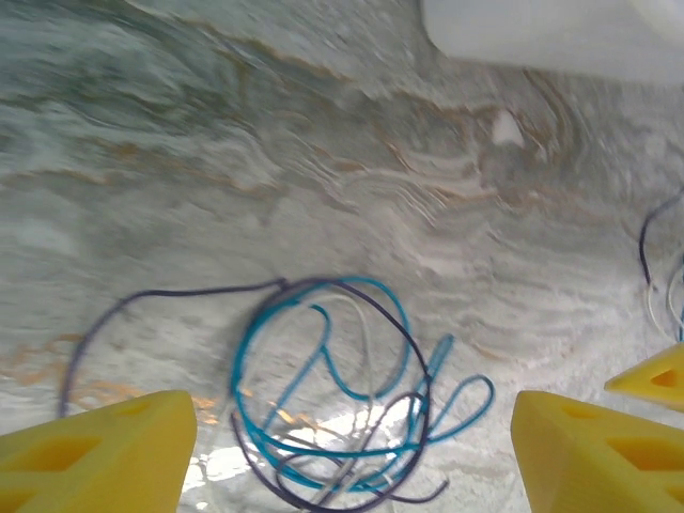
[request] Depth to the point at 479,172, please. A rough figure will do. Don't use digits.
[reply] Two hundred three millimetres.
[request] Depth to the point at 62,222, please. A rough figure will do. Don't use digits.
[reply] One hundred twenty-nine millimetres.
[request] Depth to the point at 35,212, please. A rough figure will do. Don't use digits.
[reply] One hundred twenty-six millimetres.
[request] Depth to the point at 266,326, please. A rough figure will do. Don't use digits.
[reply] One hundred fifty-eight millimetres.
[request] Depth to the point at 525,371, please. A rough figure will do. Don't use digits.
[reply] Two hundred nineteen millimetres.
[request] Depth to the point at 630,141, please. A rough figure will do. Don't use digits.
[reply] Two hundred fifty-seven millimetres.
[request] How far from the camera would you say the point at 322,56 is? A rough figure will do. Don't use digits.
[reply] One hundred sixty-seven millimetres.
